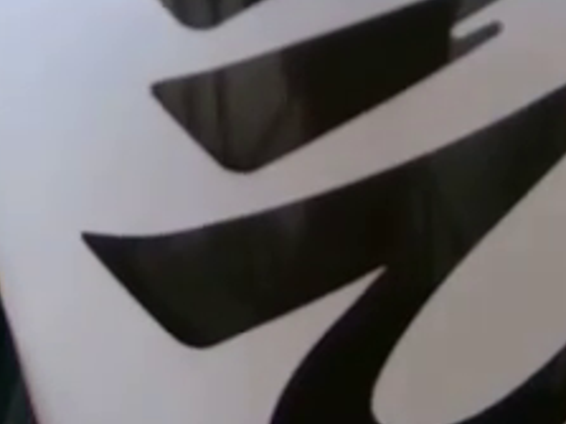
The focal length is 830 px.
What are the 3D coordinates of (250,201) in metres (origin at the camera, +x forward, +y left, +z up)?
(0.056, 0.002, 0.001)

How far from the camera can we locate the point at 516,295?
0.062m

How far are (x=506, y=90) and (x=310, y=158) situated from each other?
0.013 meters

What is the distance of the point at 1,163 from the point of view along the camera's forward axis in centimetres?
6.2

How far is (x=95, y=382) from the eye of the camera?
0.067 m

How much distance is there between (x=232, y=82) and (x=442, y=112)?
0.045 feet

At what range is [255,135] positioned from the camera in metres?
0.054

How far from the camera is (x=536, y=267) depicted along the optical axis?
61mm

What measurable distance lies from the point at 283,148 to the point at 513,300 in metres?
0.021

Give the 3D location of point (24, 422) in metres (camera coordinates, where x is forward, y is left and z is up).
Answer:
(0.086, 0.028, -0.022)

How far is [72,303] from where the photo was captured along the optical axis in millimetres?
64

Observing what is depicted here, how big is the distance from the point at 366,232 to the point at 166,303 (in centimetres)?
1.6

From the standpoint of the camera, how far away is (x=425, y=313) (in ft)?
0.199

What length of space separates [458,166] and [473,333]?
1.4cm

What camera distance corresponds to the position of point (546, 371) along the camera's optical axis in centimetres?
6.6

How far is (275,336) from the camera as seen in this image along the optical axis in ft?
0.198

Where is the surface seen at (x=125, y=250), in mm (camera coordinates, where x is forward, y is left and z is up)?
(59, 11, -3)
